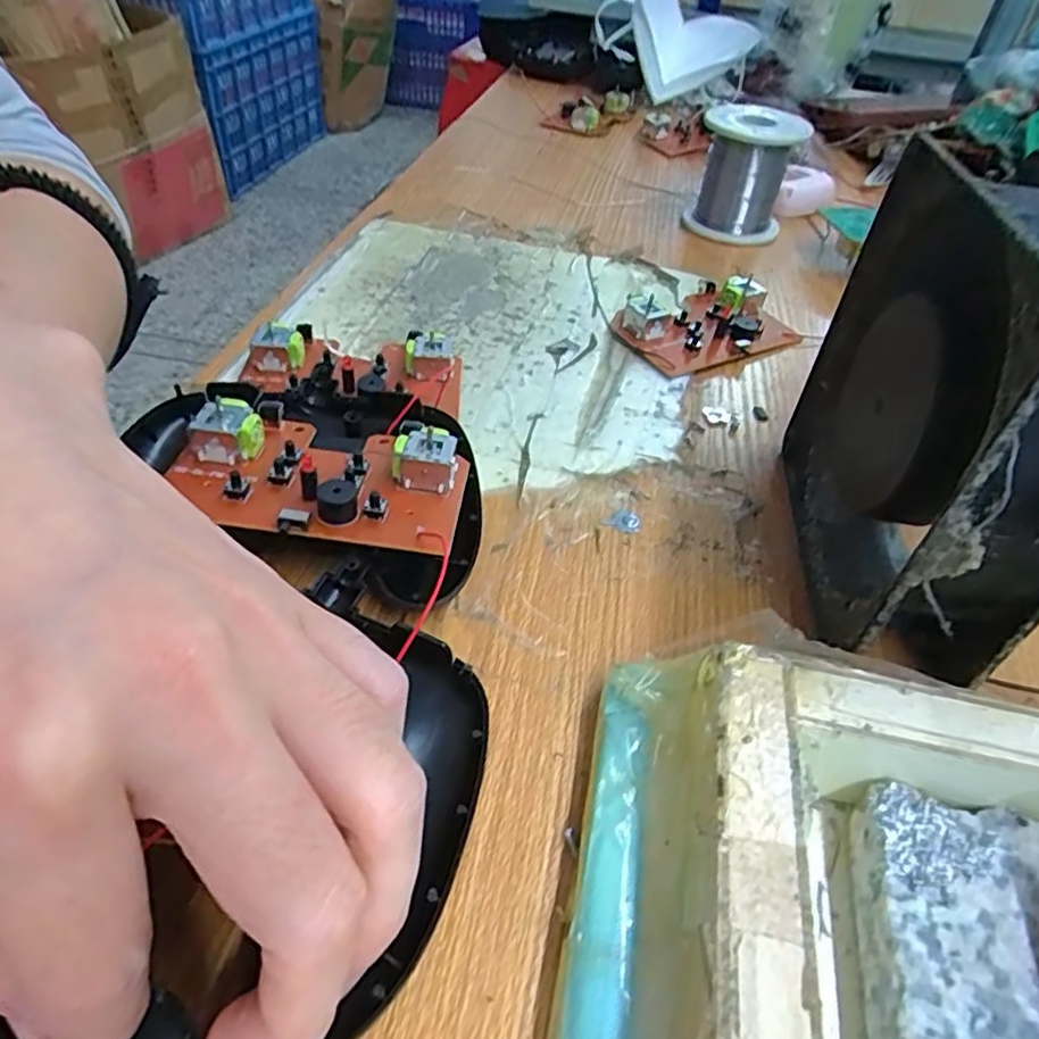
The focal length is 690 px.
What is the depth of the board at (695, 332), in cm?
34.4
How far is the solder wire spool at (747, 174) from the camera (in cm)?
43.3
